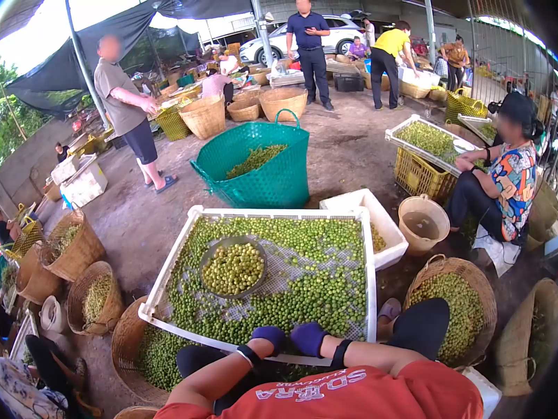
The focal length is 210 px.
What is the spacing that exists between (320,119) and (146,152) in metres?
1.90

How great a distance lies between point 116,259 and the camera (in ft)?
4.22

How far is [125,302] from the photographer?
98.6cm

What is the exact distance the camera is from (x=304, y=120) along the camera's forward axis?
7.837 feet

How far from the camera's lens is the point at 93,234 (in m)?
1.20

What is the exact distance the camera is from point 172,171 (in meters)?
1.97

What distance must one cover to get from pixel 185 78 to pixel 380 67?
865.7 cm

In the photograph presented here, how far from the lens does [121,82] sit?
1.07 m

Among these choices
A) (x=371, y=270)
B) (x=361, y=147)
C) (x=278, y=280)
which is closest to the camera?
(x=371, y=270)

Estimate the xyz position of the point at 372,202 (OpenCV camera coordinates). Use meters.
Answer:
(0.537, -0.040, 1.152)

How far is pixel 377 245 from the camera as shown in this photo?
1100 millimetres

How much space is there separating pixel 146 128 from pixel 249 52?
580.9cm

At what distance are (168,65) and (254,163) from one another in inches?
410.26

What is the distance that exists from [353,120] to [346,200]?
160.4cm

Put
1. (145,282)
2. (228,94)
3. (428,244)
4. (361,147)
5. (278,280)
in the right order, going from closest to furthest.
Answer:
(278,280) < (428,244) < (145,282) < (361,147) < (228,94)

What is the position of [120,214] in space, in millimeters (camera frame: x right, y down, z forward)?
(-1576, 58, 1701)

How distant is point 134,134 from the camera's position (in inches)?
54.09

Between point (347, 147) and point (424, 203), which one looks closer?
point (424, 203)

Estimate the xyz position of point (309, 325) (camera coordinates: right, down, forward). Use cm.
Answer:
(8.7, 31.1, 51.1)

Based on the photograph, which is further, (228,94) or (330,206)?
(228,94)

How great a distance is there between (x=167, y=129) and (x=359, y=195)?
108.60 inches

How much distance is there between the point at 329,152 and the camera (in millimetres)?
1811

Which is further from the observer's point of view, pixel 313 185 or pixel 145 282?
pixel 313 185
